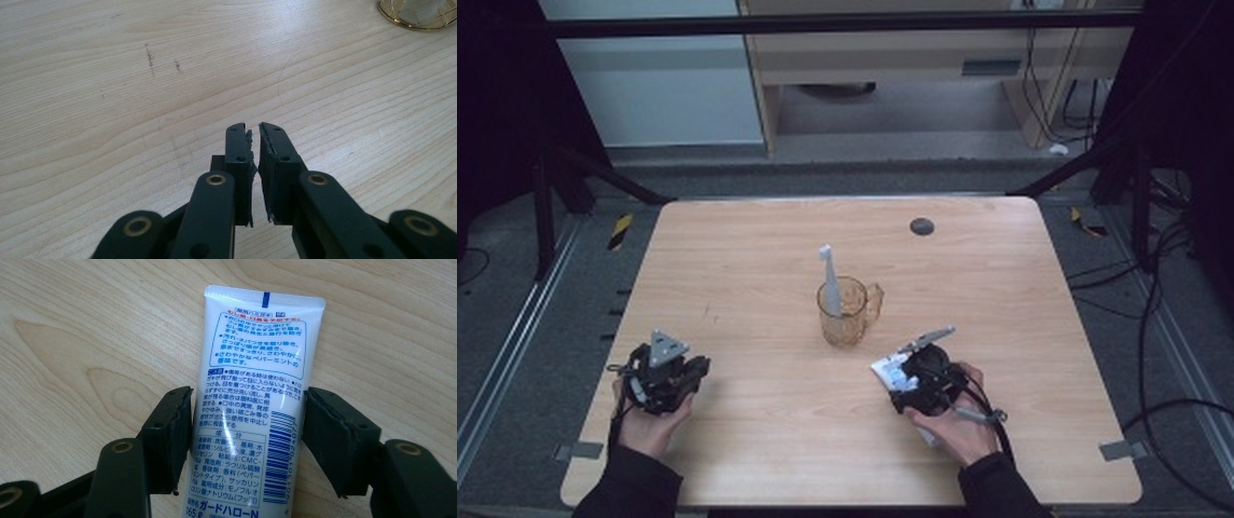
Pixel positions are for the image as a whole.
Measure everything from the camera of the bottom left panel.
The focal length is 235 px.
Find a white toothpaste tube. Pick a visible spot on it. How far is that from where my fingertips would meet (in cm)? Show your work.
Where the fingertips would meet: at (246, 402), depth ≈ 11.2 cm
White toothpaste tube: at (258, 351), depth ≈ 10.2 cm
Forward = object depth − fingertip depth = 10.2 − 11.2 = -1.0 cm
Right of the fingertips ≈ 0.5 cm
Down from the fingertips ≈ -2.3 cm
Straight-line distance = √(forward² + right² + down²) = √((-1.0)² + 0.5² + (-2.3)²) = 2.6 cm
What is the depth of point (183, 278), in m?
0.134
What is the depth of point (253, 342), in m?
0.105
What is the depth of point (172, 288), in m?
0.133
